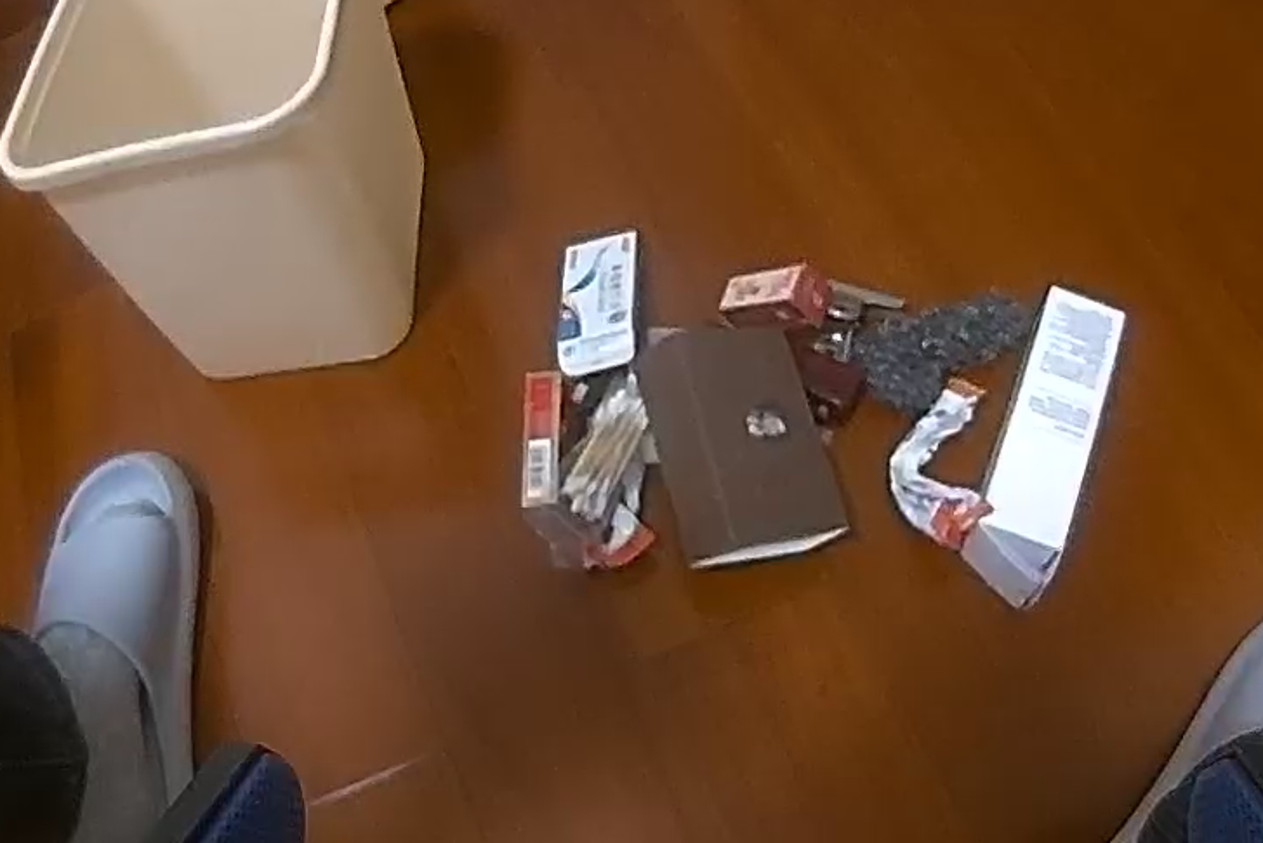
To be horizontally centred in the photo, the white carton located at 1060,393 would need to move left.
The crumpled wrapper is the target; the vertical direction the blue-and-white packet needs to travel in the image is down.
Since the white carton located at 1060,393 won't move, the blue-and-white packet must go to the right in the image to meet it.
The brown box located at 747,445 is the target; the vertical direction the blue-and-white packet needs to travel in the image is down.
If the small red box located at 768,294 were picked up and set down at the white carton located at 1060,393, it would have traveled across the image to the right.
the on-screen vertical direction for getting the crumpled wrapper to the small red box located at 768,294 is up
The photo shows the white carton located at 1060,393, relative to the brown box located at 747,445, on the right.
